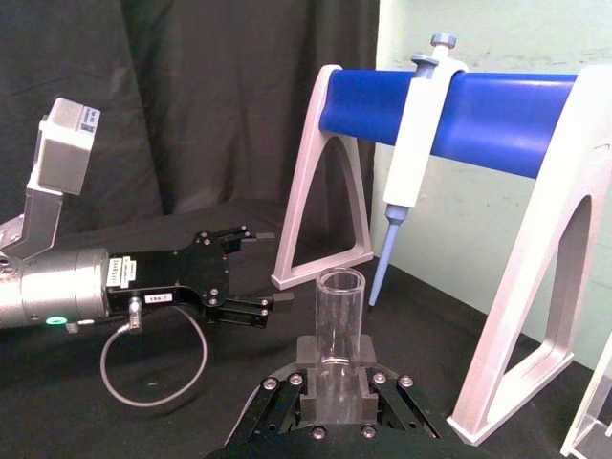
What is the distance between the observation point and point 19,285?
266mm

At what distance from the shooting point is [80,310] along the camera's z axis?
11.24 inches

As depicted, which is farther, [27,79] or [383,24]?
[383,24]

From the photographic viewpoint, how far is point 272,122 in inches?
30.16

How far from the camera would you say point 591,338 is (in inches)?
25.32

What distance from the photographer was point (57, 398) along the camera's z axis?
0.339m

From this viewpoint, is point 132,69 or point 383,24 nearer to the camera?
point 132,69

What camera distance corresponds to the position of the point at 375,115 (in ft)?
1.228

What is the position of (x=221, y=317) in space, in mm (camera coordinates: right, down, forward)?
(-70, 74, 315)

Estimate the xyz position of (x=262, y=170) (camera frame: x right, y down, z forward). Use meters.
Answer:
(-0.091, -0.126, 0.798)

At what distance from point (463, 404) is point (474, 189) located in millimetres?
533

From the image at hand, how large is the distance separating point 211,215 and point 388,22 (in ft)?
1.787

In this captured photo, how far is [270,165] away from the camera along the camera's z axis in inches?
31.54

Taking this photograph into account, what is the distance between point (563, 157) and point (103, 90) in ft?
2.049

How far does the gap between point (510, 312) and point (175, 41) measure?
64.4 centimetres

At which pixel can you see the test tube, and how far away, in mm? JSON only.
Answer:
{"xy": [341, 320], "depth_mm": 137}

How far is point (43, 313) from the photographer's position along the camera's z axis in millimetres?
274

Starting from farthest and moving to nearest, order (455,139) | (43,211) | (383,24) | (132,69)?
(383,24) → (132,69) → (455,139) → (43,211)
